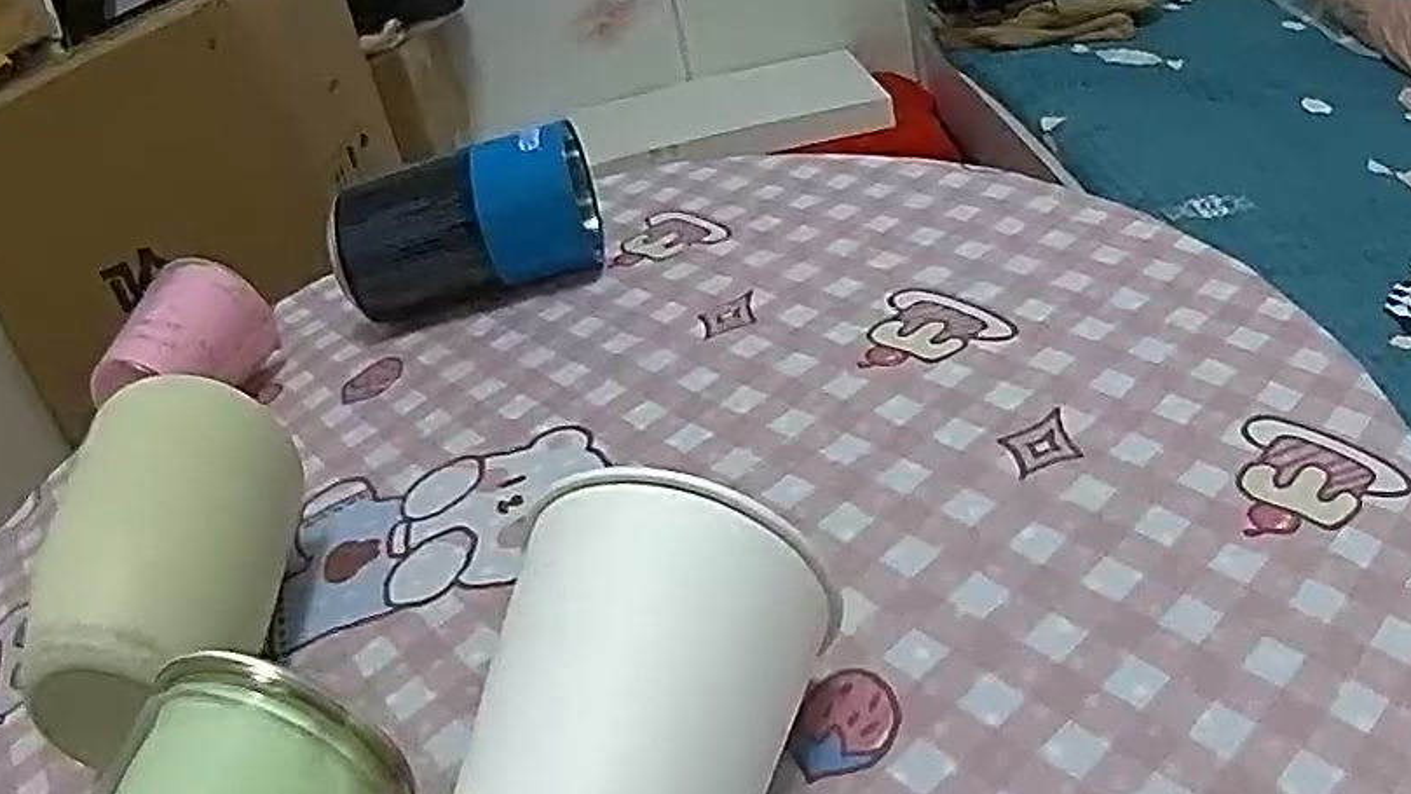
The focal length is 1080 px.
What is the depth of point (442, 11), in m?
1.409
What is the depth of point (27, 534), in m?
0.401
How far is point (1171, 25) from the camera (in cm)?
141.4
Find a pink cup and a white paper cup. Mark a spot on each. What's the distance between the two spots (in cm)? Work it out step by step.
Pink cup: at (196, 325), depth ≈ 40.6 cm
White paper cup: at (670, 616), depth ≈ 20.3 cm
Difference across the image ≈ 24.6 cm
Depth difference = 40.6 - 20.3 = 20.3 cm
Straight-line distance = √(difference across the image² + depth difference²) = √(24.6² + 20.3²) = 31.9 cm
